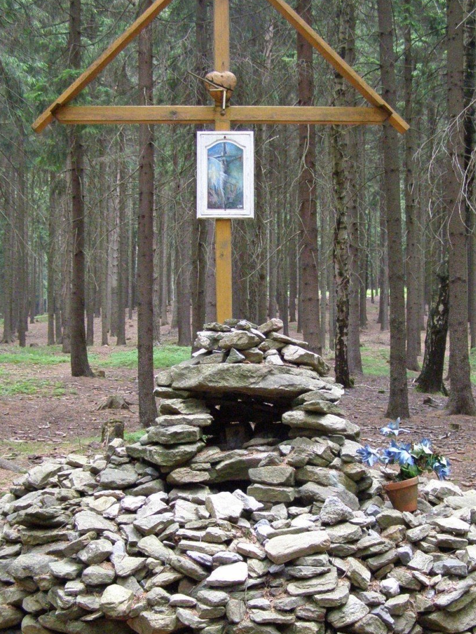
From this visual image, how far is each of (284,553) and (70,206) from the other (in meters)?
12.4

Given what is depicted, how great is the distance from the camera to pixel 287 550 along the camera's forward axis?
4307 mm

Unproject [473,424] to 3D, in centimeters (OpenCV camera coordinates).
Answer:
(380, 173, 1172)

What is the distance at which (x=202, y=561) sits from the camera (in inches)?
171

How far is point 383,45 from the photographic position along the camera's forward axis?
37.6 feet

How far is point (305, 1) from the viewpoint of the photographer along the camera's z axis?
12.4 metres

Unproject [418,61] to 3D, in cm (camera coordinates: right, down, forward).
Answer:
(392, -554, 1612)

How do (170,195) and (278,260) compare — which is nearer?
(170,195)

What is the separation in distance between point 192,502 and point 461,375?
26.9 ft

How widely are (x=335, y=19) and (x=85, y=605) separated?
11689 mm

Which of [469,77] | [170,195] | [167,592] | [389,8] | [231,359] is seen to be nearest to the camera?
[167,592]

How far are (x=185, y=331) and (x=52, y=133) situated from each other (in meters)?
10.4

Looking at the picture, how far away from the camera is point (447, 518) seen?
199 inches

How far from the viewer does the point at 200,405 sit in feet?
18.5

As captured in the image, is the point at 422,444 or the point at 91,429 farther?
the point at 91,429

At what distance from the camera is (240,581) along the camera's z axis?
422 centimetres

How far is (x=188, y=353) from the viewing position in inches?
800

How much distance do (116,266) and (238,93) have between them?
43.2ft

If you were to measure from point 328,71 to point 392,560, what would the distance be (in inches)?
409

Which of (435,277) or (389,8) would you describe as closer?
(389,8)

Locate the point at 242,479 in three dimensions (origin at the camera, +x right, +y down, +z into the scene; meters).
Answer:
(0.03, 1.20, 5.38)

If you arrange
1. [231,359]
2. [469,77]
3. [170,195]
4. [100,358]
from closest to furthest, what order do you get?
[231,359] → [469,77] → [170,195] → [100,358]

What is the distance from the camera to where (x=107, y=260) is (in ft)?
85.5
